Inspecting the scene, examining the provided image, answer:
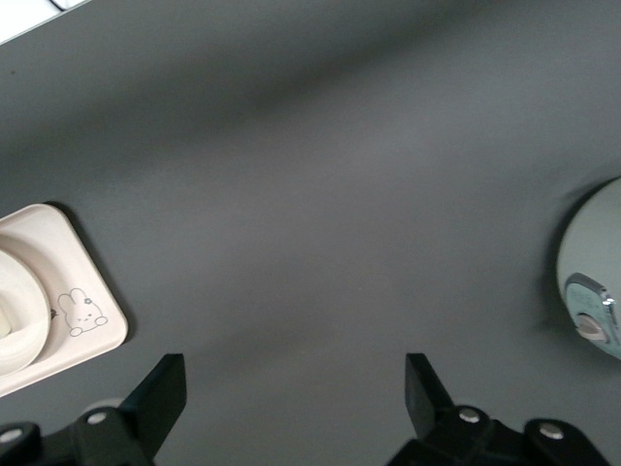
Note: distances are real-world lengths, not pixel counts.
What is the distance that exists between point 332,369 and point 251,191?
28.3cm

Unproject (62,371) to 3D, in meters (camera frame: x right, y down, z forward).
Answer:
(-0.368, 0.201, 0.547)

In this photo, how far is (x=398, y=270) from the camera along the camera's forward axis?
52.1cm

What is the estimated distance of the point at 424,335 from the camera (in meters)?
0.542

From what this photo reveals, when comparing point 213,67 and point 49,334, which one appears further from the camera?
point 49,334

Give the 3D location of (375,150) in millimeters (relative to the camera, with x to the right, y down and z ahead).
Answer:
(82, -108, 487)

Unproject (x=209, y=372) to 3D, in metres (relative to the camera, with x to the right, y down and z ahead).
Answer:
(-0.153, 0.203, 0.550)

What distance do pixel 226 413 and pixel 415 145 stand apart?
47.4 centimetres

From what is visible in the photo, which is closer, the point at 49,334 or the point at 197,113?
the point at 197,113

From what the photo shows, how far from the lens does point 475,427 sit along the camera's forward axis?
0.099 metres

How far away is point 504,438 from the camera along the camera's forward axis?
10.1 cm

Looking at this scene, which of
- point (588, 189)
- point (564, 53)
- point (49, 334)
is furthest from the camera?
point (49, 334)

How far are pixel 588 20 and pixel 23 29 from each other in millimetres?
692

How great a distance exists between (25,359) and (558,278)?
2.472ft

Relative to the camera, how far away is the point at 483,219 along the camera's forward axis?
0.508 metres

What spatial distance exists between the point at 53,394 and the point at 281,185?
1.520ft

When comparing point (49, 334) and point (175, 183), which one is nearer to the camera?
point (175, 183)

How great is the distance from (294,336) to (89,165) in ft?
1.180

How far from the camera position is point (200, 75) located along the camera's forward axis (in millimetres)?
467

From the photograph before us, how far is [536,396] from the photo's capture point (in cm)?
56.5

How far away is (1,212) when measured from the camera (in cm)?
49.9

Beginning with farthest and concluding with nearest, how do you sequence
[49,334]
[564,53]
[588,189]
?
[49,334] → [588,189] → [564,53]

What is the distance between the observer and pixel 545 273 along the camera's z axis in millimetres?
524
